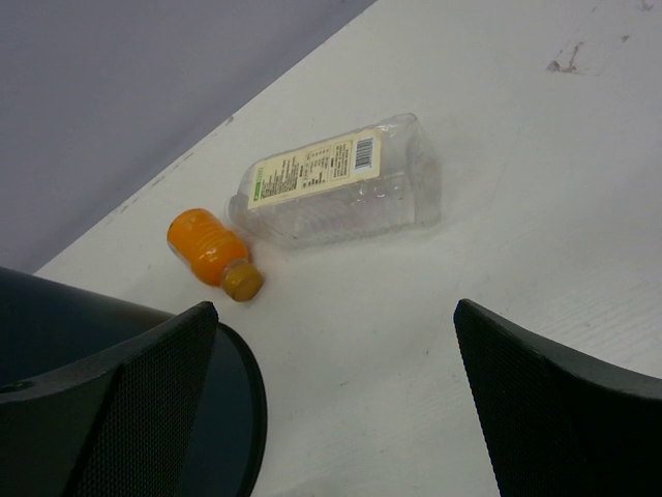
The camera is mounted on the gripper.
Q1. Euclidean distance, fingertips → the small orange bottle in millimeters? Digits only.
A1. 307

